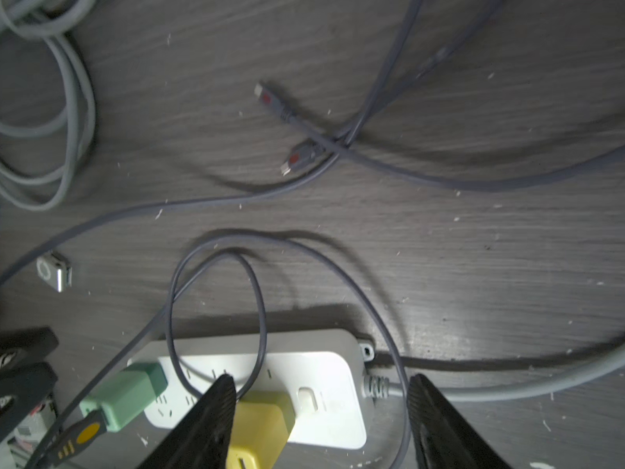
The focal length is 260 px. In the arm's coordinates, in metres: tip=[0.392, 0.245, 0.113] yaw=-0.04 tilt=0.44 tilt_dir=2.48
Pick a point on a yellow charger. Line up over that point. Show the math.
Yellow charger: at (260, 426)
Going straight down, the gripper lands at: (376, 286)
Offset right in the image: about -0.062 m
Offset up in the image: about -0.080 m
Image right, in the arm's axes = (cos(yaw), sin(yaw)) = (cos(-0.04), sin(-0.04)) = (0.999, -0.040)
Image up, in the arm's axes = (-sin(yaw), cos(yaw)) = (0.040, 0.999)
Move = offset right * image right + offset up * image up = -0.062 * (0.999, -0.040) + (-0.080) * (0.040, 0.999) = (-0.065, -0.077) m
New position = tip + move = (0.392, 0.245) + (-0.065, -0.077) = (0.327, 0.168) m
Distance to move = sqrt((-0.065)^2 + (-0.077)^2) = 0.101 m
Lined up to begin with (within 0.02 m)? 0.101 >= 0.02, so no
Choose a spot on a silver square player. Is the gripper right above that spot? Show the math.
Silver square player: at (53, 270)
Going straight down, the gripper lands at: (376, 286)
Offset right in the image: about -0.347 m
Offset up in the image: about -0.026 m (measured parallel to the ground, though from here the point appears above the landing spot)
Image right, in the arm's axes = (cos(yaw), sin(yaw)) = (cos(-0.04), sin(-0.04)) = (0.999, -0.040)
Image up, in the arm's axes = (-sin(yaw), cos(yaw)) = (0.040, 0.999)
Move = offset right * image right + offset up * image up = -0.347 * (0.999, -0.040) + (-0.026) * (0.040, 0.999) = (-0.348, -0.012) m
New position = tip + move = (0.392, 0.245) + (-0.348, -0.012) = (0.044, 0.233) m
Distance to move = sqrt((-0.348)^2 + (-0.012)^2) = 0.348 m
Lined up (within 0.02 m)? 0.348 >= 0.02, so no
